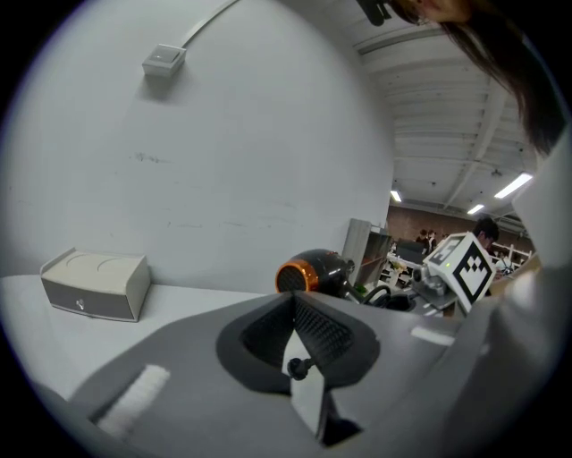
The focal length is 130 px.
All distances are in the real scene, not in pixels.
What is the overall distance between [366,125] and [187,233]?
1181mm

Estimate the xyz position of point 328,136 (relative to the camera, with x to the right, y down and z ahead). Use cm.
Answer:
(18.7, -41.4, 52.8)

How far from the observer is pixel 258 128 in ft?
1.145

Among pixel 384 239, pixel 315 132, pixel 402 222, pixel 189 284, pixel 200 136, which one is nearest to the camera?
pixel 200 136

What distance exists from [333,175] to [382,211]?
3.116ft

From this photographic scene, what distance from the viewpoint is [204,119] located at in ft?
0.842

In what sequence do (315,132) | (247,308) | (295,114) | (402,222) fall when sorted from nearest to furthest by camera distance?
(247,308), (295,114), (315,132), (402,222)

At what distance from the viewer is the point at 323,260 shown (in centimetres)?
18.2

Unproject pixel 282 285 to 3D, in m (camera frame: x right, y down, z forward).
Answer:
(-0.006, 0.081, 0.179)

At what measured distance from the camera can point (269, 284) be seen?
50.6 centimetres

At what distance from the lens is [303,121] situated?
1.421 ft

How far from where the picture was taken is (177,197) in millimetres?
271

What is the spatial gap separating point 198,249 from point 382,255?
1364 mm

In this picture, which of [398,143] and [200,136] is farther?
[398,143]

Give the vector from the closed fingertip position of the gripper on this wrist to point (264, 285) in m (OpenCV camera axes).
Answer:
(-0.094, 0.172, 0.384)

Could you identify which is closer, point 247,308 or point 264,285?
point 247,308

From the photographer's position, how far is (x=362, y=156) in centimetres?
74.8

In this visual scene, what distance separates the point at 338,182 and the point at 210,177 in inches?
22.35

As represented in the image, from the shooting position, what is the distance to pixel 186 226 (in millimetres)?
298

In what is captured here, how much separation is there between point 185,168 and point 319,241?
0.588 meters

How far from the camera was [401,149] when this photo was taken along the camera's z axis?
1.707m

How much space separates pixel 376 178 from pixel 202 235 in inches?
48.19

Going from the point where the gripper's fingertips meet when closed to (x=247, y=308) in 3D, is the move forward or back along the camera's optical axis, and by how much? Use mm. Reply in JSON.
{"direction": "back", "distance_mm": 38}

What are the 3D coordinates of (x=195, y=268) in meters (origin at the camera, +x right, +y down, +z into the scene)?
(-0.259, 0.116, 0.329)

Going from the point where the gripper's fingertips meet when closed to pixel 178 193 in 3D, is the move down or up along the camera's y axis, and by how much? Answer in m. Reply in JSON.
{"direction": "up", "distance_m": 0.136}

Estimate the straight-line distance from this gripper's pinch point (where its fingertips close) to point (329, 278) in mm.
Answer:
81

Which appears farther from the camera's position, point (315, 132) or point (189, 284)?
point (315, 132)
